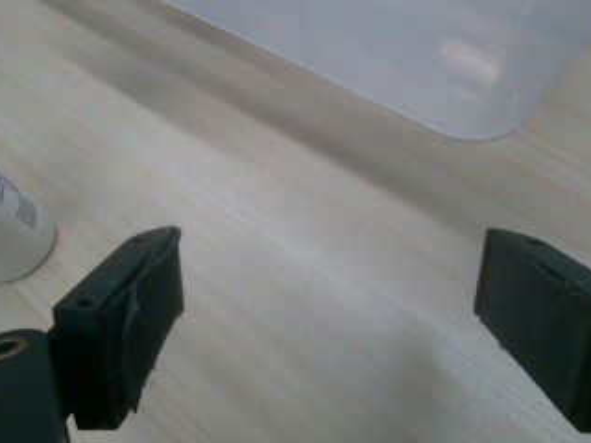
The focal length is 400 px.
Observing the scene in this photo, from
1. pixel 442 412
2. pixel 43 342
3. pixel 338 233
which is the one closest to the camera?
pixel 43 342

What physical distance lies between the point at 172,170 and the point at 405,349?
10.8 cm

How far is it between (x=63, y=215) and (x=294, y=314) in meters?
0.096

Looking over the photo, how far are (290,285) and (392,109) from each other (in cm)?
8.7

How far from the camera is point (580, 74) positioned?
6.91 inches

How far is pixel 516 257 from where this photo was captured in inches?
3.26

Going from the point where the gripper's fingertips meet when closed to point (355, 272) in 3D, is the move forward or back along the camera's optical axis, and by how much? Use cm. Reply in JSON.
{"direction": "forward", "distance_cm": 2.6}

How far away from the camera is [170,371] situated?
125 mm

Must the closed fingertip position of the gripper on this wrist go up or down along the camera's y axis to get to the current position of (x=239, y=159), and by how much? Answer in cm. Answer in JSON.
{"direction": "up", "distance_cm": 3.3}

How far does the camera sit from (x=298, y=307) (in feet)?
0.437

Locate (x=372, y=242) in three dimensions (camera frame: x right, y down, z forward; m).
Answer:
(0.027, 0.008, 0.143)

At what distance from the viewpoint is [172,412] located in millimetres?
120

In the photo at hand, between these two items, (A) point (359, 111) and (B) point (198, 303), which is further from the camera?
(A) point (359, 111)

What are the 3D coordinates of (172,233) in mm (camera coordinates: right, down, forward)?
(-28, 3, 92)

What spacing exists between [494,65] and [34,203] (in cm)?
19.5

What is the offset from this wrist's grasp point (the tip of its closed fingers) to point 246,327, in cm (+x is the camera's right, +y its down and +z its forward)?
(-2.4, 2.6, 1.8)

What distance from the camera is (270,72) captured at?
0.180 m

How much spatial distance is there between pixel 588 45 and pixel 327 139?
13.1 centimetres

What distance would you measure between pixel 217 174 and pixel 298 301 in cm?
6.0

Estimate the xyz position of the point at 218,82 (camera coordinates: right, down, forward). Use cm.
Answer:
(-3.4, -6.2, 17.8)

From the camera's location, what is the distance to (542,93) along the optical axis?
0.562 feet

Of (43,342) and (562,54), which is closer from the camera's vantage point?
(43,342)

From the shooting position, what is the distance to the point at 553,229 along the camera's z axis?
144 millimetres

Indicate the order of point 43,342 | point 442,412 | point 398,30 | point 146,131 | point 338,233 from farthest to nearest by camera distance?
point 398,30
point 146,131
point 338,233
point 442,412
point 43,342

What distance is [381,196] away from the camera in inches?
5.95

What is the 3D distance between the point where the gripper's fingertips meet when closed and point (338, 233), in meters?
0.034

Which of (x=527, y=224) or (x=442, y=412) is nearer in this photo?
(x=442, y=412)
